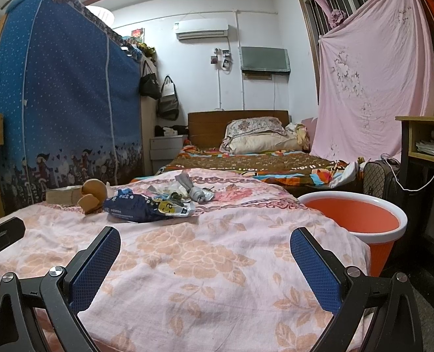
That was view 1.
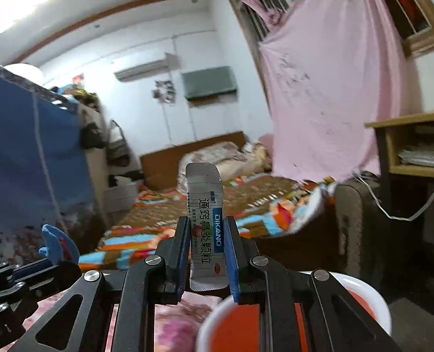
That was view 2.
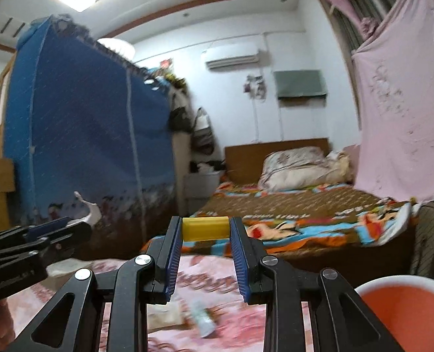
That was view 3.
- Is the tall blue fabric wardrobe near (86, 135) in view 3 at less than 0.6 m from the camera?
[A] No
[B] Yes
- A
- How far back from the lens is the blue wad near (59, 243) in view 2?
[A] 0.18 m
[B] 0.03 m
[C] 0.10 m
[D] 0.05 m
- C
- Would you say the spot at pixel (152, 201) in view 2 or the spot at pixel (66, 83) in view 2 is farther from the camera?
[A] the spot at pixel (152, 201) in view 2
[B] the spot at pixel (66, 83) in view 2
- B
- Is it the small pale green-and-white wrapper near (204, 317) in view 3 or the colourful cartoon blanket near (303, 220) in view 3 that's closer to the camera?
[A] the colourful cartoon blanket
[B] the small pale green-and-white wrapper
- B
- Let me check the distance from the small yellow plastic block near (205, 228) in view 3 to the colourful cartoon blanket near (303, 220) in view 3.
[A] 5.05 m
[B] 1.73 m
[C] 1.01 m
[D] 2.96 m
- C
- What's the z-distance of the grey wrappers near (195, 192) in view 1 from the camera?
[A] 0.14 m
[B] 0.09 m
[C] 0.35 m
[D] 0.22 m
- C
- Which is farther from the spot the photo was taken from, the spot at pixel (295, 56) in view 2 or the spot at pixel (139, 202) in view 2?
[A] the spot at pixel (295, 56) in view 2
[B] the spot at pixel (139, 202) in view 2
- B
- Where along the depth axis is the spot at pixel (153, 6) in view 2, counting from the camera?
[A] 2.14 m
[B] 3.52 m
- A
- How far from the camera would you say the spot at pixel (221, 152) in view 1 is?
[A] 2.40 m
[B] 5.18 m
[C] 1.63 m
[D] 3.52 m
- A
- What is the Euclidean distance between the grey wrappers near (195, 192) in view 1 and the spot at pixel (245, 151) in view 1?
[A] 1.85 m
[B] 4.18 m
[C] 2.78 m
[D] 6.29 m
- A
